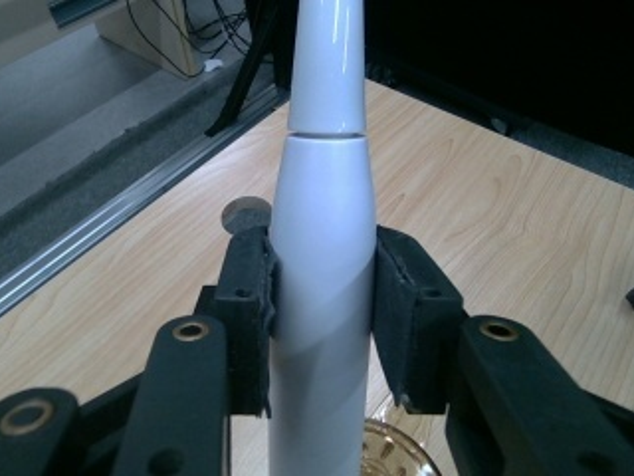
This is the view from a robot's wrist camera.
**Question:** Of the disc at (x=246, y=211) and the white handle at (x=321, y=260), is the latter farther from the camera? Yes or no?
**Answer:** no

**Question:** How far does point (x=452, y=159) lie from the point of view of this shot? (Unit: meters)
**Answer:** 0.446m

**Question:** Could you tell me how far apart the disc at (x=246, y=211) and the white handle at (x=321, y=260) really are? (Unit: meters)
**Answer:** 0.335m

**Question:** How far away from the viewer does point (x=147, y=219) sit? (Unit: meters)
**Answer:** 0.395m

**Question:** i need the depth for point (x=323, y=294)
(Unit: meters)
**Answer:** 0.094m

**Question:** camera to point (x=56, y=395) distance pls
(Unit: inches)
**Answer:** 2.3in

